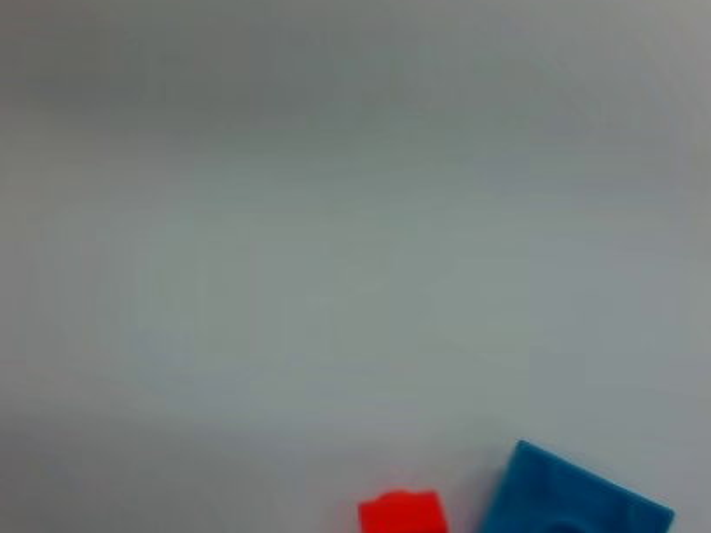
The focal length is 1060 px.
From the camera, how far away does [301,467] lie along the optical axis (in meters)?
0.212

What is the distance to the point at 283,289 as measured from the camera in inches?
8.86

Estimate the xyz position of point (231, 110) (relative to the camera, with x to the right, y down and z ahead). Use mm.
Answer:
(-28, -35, 239)

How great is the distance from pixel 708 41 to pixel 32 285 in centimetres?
15.8

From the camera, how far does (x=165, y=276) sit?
0.739 feet

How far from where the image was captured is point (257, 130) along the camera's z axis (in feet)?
0.779

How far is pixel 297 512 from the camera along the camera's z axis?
20.9cm

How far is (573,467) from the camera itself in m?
0.205

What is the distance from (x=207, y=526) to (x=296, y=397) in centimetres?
3.2

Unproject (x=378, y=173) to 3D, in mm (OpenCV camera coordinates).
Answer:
(5, -20, 234)

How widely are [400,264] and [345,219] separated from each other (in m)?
0.016

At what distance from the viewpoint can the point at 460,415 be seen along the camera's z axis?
217 millimetres

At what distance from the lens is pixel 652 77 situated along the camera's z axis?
244 mm

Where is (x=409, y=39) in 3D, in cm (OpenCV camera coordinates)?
(1.2, -5.1, 24.6)

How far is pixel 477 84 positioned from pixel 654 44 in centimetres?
4.0

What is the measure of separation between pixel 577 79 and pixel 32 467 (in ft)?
0.472

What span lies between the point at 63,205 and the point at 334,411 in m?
0.074

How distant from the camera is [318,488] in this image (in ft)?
0.693
